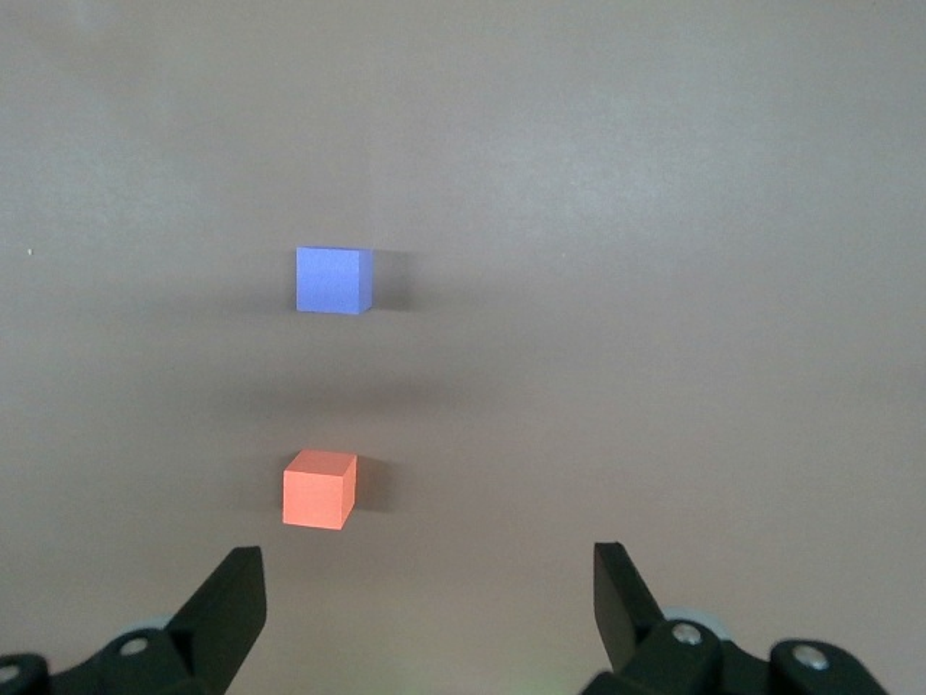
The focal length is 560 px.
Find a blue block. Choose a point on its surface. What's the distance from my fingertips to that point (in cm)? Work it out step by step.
Where the fingertips would meet: at (429, 553), depth ≈ 16.4 cm
Blue block: at (333, 275), depth ≈ 52.0 cm
Ahead = object depth - fingertip depth = 52.0 - 16.4 = 35.6 cm
Right of the fingertips ≈ -11.3 cm
Down from the fingertips ≈ -12.8 cm
Distance = sqrt(ahead^2 + right^2 + down^2) = sqrt(35.6^2 + (-11.3)^2 + (-12.8)^2) = 39.5 cm
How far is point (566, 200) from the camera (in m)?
0.552
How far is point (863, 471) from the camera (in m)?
0.597
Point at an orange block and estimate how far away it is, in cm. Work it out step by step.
Pixel: (320, 478)
Edge pixels: (315, 526), (322, 452)
Size in the image = sqrt((322 - 315)^2 + (526 - 452)^2) = 74 px
Actual size ≈ 7.7 cm
Distance from the camera = focal length * actual size / size in the image = 560 * 7.7 / 74 = 58.3 cm
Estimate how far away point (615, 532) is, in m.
0.628
